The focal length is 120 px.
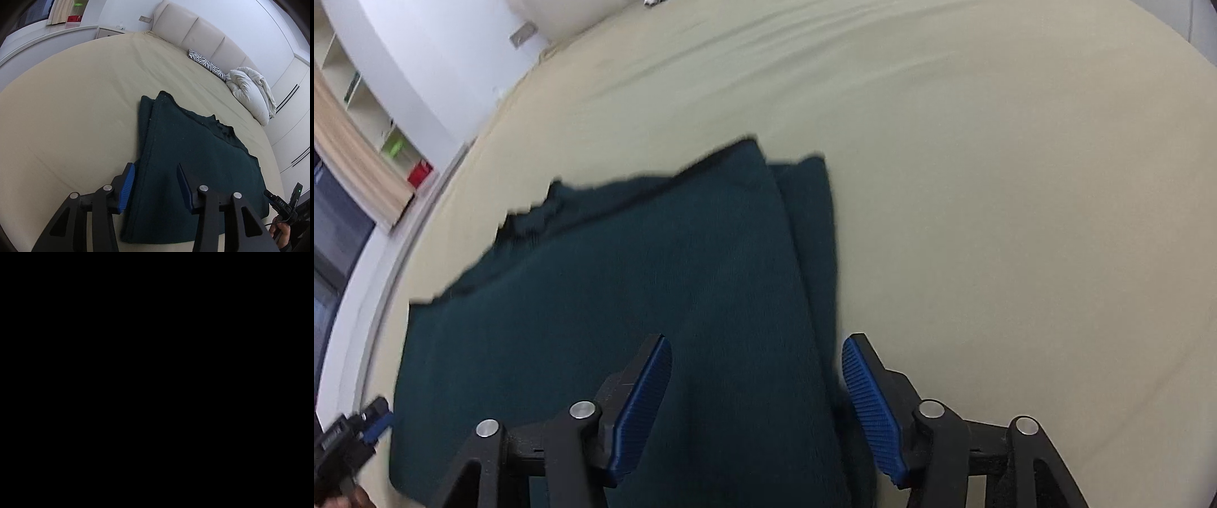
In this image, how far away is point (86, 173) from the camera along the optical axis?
11.1cm

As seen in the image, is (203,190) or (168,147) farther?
(168,147)

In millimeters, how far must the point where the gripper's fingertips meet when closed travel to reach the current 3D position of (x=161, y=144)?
39

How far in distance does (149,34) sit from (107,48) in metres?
1.128

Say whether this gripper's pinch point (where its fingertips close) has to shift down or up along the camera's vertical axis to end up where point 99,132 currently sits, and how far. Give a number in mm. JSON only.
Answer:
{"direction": "up", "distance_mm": 37}

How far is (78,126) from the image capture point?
0.445ft

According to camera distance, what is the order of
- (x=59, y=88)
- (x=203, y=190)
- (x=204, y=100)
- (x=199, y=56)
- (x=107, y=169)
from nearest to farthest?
(x=203, y=190) < (x=107, y=169) < (x=59, y=88) < (x=204, y=100) < (x=199, y=56)

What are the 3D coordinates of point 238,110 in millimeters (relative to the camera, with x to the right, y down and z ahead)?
(578, -164, 658)

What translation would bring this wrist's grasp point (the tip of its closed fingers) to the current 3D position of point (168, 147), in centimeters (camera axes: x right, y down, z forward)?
(2.0, -1.5, 3.4)

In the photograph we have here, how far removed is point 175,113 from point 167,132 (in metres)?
0.049

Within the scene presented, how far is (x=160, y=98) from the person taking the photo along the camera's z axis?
0.215 m

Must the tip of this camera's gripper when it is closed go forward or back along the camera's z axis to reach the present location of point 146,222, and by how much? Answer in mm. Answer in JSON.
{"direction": "back", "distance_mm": 35}

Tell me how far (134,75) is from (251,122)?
890mm

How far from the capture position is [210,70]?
1.111 meters

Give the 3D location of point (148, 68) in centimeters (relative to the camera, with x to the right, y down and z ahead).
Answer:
(-2.0, -20.5, 33.5)

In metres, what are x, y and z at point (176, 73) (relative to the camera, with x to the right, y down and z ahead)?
(0.088, -0.242, 0.430)

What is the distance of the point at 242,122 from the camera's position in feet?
1.771

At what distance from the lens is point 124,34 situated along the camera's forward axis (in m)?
0.592

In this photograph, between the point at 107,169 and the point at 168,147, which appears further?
the point at 168,147

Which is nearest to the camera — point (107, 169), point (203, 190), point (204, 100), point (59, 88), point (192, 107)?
point (203, 190)

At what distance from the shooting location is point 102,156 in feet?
0.433

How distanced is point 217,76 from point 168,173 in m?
1.445

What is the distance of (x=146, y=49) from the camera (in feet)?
1.646

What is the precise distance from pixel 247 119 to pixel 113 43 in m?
0.974

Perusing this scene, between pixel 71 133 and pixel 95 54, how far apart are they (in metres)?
0.287

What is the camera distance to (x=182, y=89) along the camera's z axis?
13.78 inches

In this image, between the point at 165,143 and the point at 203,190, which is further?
the point at 165,143
